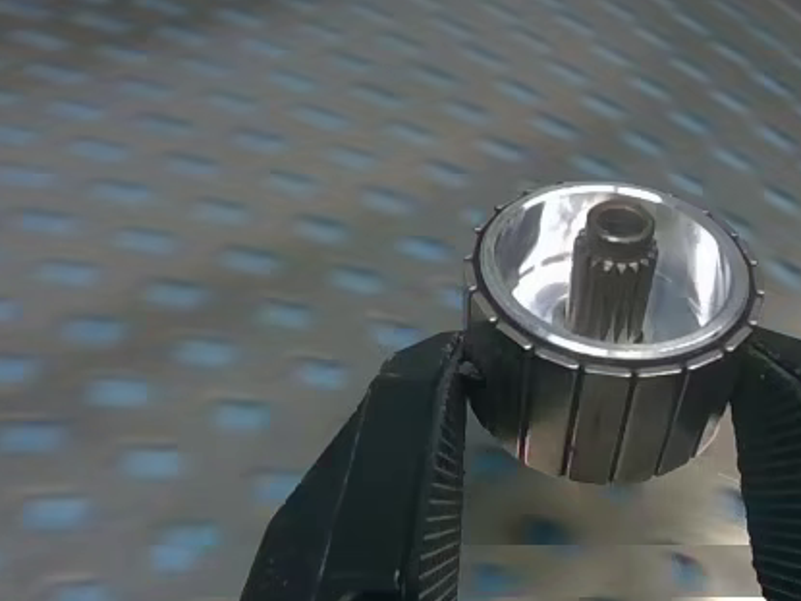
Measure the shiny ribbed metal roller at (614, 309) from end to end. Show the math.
True size ≈ 3.8 cm
Edges: (614, 184), (614, 480)
Apparent size = 480 - 184 = 296 px
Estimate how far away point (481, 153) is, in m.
0.19
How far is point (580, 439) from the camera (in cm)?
9.1
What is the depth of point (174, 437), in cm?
13.7
